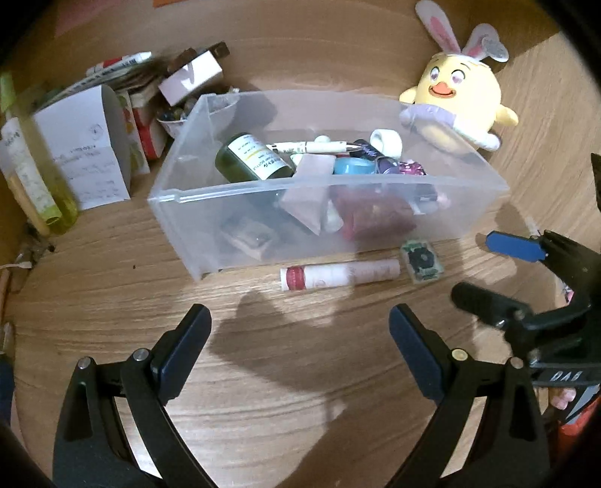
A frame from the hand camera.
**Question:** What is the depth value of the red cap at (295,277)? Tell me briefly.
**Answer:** The red cap at (295,277) has a depth from the camera of 5.6 inches.

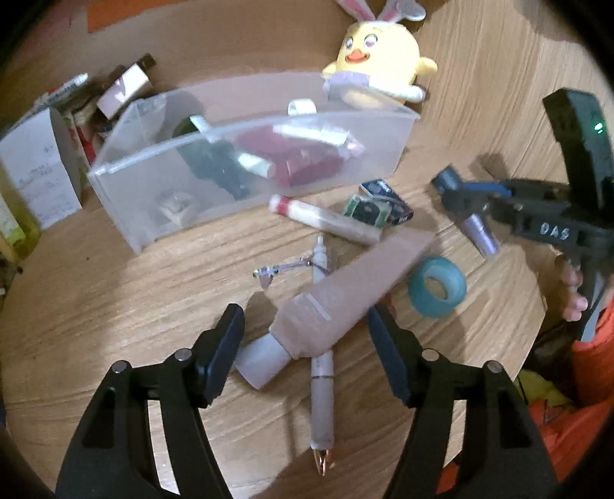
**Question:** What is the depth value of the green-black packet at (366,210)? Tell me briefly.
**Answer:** The green-black packet at (366,210) has a depth from the camera of 7.0 inches.

